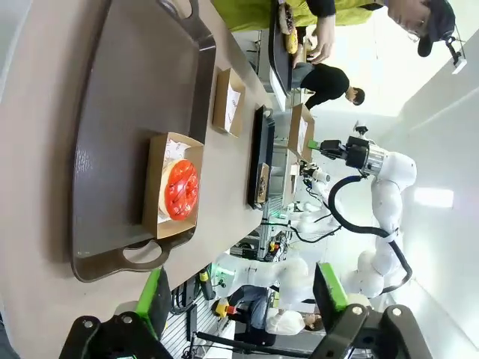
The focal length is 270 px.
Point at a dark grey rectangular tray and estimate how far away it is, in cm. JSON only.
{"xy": [148, 80], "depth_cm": 34.0}
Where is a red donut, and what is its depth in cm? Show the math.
Location: (178, 190)
Edges: (176, 220), (182, 159)
Size in pixels = √((182 - 176)² + (220 - 159)²) = 61 px
Real size ≈ 9.3 cm
Depth = focal length × real size / size in pixels = 270 × 9.3 / 61 = 41.2 cm
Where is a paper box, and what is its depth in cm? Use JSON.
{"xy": [227, 89], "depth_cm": 57.4}
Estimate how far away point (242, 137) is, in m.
0.817
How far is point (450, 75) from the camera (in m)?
2.190
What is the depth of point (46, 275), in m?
0.206
